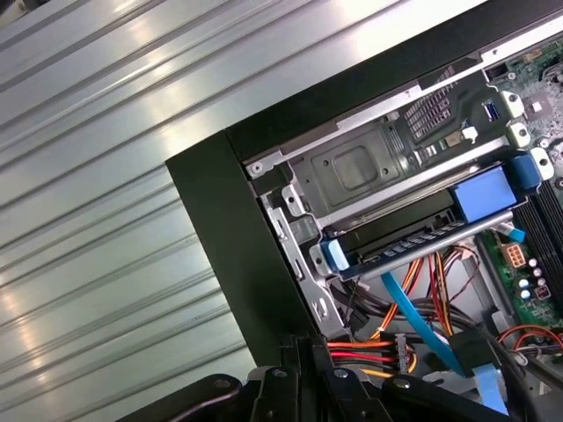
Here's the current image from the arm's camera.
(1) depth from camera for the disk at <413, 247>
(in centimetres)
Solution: Approx. 19.5 centimetres.
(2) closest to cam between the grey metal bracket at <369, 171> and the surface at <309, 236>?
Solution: The surface at <309, 236>.
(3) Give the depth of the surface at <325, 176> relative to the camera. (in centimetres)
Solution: Approx. 34.3 centimetres.
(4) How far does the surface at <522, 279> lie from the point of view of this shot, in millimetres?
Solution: Approx. 307 millimetres.
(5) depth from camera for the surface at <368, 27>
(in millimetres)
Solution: Approx. 341 millimetres.
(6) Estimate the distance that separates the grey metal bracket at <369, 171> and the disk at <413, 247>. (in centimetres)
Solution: Approx. 15.7 centimetres.
